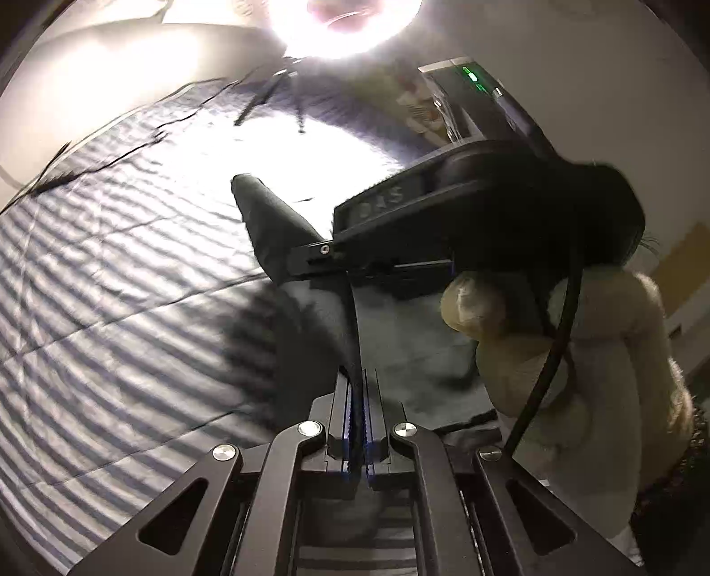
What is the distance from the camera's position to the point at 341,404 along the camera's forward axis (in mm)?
96

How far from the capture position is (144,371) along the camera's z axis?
0.526 feet

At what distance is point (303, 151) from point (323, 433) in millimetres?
498

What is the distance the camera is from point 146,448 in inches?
5.03

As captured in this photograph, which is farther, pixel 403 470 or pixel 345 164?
pixel 345 164

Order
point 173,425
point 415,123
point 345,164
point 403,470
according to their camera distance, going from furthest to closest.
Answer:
point 415,123 → point 345,164 → point 173,425 → point 403,470

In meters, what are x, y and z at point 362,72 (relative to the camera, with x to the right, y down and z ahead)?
(0.030, -0.906, 0.885)

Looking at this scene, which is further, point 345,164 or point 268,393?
point 345,164

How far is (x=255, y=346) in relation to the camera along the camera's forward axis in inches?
8.79

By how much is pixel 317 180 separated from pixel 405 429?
16.23 inches

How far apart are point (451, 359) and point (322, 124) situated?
63.5cm

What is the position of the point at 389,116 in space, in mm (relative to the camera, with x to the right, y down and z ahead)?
(147, -741, 1012)

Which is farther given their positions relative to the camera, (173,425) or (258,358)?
(258,358)

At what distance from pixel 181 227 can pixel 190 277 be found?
68 millimetres

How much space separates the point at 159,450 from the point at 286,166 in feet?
1.37

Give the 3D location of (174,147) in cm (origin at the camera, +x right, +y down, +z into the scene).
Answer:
(-27.6, -21.7, 31.1)

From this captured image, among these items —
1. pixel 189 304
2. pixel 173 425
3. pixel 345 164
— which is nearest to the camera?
pixel 173 425

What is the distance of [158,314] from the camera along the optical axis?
192 millimetres

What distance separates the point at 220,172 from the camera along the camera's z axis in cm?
32.5

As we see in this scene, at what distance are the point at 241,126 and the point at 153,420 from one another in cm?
50.3

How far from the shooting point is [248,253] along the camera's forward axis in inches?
10.80

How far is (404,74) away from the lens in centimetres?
88.6

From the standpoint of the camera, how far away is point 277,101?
0.58m
